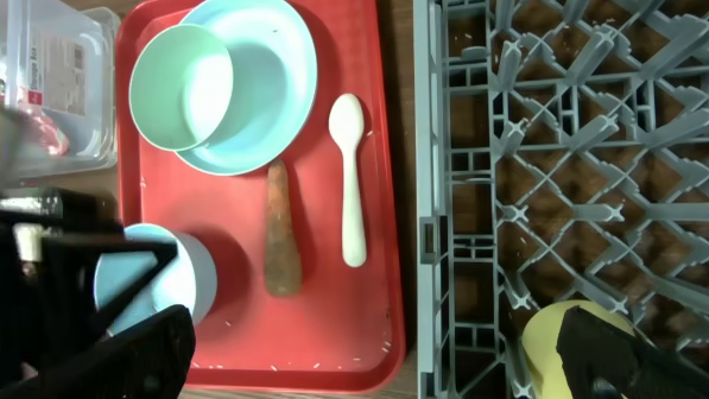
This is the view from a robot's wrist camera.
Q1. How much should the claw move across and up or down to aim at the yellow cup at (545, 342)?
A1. 4.4 in to the right, 5.1 in down

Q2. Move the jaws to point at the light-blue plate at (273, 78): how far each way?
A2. 4.1 in to the left, 0.3 in up

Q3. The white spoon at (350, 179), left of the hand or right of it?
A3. left

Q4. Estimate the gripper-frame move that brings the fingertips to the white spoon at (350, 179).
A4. 1.0 in to the left, 2.8 in down, 9.8 in forward

